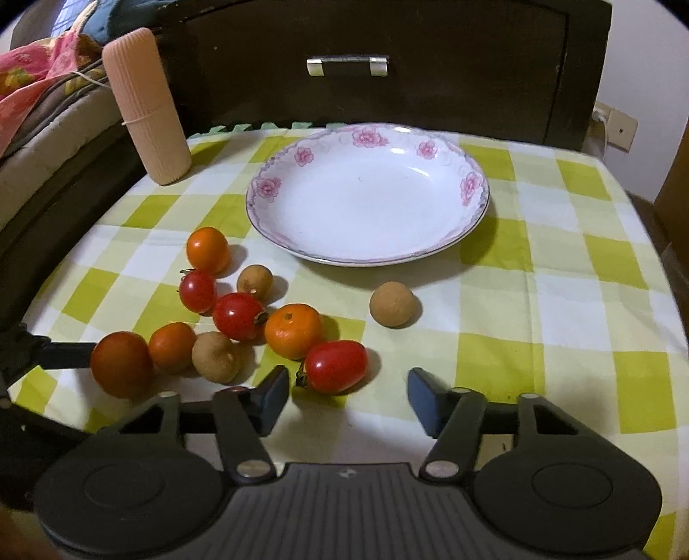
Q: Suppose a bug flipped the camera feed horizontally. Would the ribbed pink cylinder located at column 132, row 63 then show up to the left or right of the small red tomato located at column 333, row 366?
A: right
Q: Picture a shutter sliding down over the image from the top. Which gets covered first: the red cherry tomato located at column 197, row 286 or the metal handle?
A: the metal handle
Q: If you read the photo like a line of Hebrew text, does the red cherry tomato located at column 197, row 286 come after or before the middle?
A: after
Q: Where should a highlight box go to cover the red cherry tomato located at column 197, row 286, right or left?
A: left
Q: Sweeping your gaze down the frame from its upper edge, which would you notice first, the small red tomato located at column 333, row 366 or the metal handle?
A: the metal handle
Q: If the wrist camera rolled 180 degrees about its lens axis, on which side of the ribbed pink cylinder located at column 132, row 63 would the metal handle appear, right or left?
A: left
